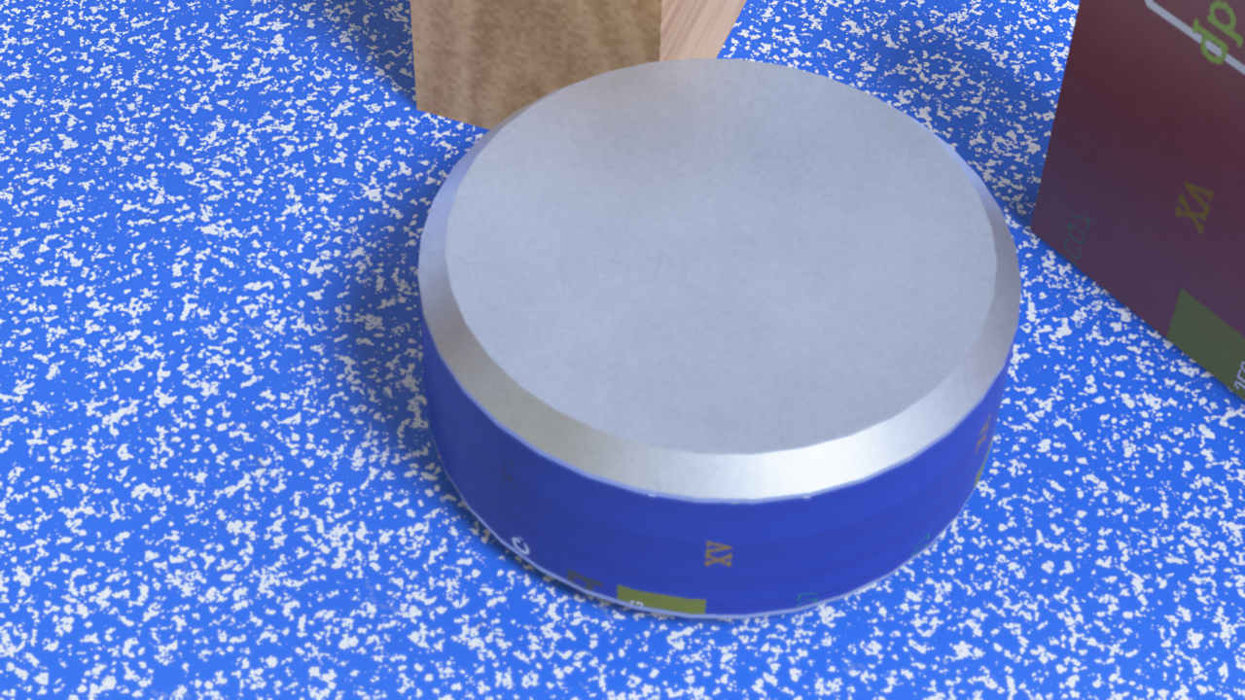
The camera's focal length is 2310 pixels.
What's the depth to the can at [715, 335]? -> It's 12.3 in away.
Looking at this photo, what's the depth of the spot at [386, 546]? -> Roughly 13.0 in.
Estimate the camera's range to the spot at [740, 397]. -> Somewhere near 12.0 in.
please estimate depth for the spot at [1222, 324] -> 13.6 in from the camera.
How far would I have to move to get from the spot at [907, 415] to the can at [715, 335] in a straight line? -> The distance is about 1.1 in.
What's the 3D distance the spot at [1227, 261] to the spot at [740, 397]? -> My estimate is 3.3 in.
